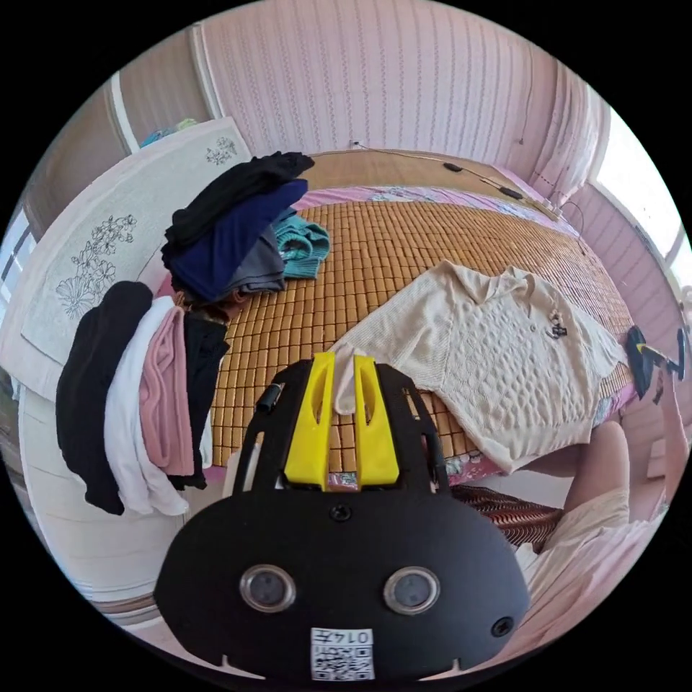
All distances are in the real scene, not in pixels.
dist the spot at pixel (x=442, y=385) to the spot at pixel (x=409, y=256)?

It's about 396 millimetres.

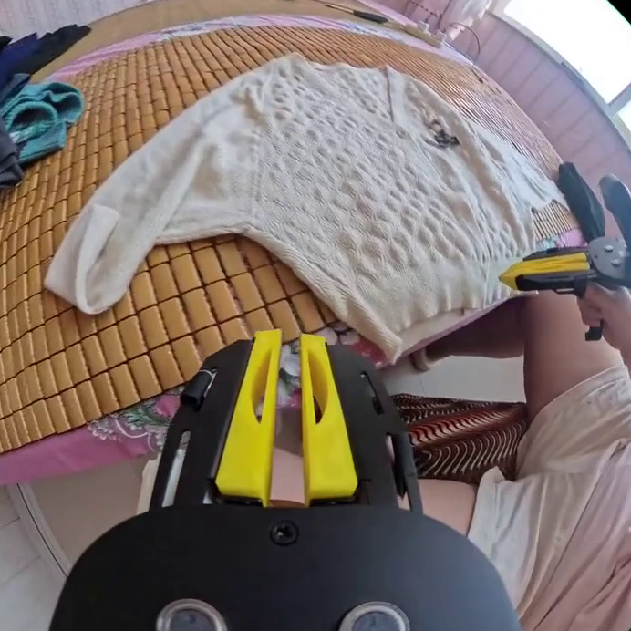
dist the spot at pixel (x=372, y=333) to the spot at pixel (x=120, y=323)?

It's about 290 millimetres.

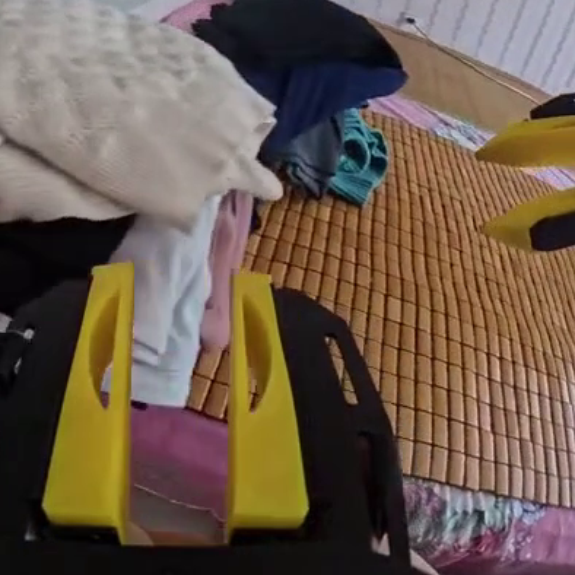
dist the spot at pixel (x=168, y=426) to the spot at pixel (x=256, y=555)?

It's about 480 millimetres.

